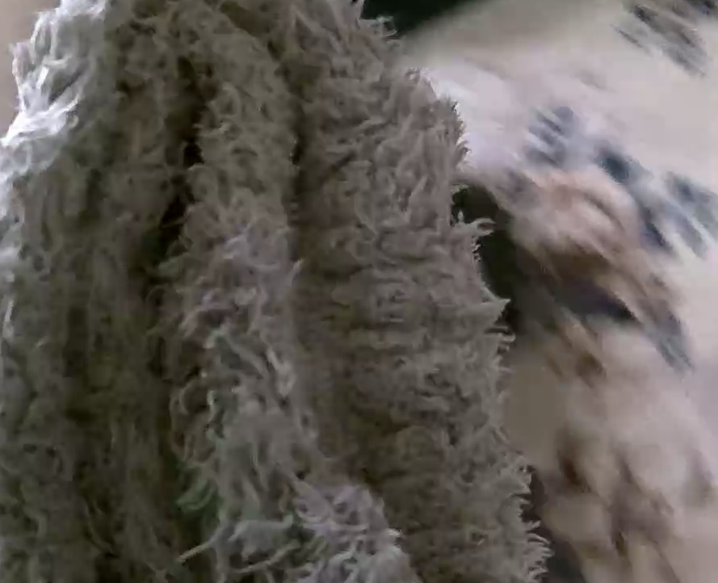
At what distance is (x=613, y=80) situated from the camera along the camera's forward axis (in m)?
0.265

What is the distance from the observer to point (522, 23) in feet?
0.969

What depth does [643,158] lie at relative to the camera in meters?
0.256

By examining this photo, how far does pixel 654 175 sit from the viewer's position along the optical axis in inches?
9.93

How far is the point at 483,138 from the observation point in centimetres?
30.7

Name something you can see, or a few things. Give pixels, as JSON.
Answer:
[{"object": "patterned bedspread", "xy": [703, 320]}]

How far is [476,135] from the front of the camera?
0.309 meters

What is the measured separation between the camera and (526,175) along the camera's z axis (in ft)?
0.957

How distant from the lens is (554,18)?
28.4 centimetres
